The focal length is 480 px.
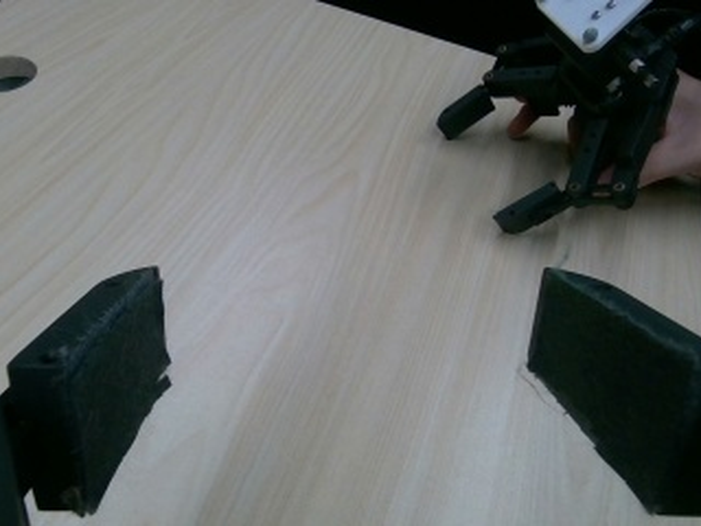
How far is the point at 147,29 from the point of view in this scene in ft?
1.317

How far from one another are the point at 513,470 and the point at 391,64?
336mm

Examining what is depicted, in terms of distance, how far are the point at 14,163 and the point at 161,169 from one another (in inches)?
3.71

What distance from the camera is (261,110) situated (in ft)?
1.173

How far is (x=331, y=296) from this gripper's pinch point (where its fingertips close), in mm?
155

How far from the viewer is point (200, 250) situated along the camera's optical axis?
27.2 cm

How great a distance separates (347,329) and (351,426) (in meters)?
0.052

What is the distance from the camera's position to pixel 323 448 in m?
0.218

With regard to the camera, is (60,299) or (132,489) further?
(60,299)

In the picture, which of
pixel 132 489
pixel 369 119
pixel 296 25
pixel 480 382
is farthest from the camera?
pixel 296 25

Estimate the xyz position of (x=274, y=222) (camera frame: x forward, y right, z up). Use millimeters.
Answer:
(294, -48, 25)

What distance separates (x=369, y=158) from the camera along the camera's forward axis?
0.343 meters

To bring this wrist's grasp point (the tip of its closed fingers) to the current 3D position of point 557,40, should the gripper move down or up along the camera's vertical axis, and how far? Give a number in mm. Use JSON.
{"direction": "up", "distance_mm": 128}

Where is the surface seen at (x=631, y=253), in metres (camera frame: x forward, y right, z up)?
(0.328, 0.183, 0.006)

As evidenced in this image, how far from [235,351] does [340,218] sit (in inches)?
4.42

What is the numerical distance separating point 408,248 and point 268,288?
0.091 metres

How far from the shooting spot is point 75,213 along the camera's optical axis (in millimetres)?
273

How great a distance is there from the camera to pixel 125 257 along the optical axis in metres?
0.261

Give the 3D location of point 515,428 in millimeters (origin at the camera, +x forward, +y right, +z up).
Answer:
(241, 80, -81)

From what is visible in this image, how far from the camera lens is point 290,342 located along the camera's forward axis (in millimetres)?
247

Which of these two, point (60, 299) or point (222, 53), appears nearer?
point (60, 299)

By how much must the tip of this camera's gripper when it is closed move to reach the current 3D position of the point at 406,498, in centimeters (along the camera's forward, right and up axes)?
(9.9, 2.5, -9.7)

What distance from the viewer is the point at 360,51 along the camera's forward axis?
1.405ft

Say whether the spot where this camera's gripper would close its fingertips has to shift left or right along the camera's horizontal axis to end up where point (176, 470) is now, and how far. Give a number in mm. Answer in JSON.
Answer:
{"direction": "left", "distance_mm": 75}

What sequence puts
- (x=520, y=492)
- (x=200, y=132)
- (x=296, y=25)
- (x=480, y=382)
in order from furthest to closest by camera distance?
(x=296, y=25)
(x=200, y=132)
(x=480, y=382)
(x=520, y=492)

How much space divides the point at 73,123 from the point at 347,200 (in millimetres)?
202

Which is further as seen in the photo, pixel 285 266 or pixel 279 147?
pixel 279 147
